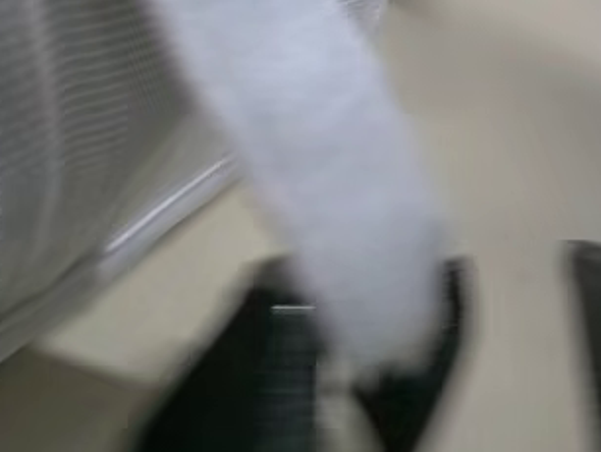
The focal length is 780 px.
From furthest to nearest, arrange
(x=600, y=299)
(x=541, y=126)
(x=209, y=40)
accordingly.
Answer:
(x=541, y=126), (x=600, y=299), (x=209, y=40)

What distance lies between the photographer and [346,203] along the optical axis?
6.3 centimetres

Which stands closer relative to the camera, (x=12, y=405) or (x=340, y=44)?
(x=340, y=44)

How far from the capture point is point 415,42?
16.5cm

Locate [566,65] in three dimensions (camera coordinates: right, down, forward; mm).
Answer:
(68, -41, 189)

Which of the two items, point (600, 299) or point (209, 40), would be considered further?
point (600, 299)

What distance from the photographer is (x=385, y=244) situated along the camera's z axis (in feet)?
0.220

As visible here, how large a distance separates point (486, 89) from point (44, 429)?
0.381 ft

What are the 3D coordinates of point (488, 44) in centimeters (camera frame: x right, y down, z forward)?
(4.4, -4.3, 17.7)

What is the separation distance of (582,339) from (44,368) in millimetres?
63

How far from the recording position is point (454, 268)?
0.073 metres

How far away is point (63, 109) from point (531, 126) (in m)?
0.121

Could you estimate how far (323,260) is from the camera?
0.065m

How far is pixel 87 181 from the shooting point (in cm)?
8.0

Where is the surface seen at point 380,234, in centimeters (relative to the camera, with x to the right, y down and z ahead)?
(0.7, 0.1, 6.6)

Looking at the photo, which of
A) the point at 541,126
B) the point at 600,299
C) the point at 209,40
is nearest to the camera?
the point at 209,40

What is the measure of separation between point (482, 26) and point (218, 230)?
97 mm

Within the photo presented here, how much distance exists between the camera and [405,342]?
0.230 ft

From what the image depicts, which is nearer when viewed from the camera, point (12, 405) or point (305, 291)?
point (305, 291)

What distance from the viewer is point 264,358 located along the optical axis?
74mm

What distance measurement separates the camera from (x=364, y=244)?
6.6 cm

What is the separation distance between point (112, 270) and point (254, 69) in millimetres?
53

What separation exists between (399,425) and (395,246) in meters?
0.021
